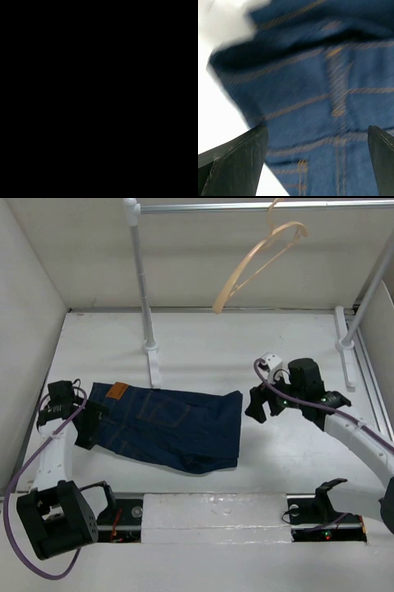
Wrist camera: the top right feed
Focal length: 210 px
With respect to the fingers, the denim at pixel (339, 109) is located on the right.
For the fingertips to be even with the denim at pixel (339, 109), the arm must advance 3.1 cm.
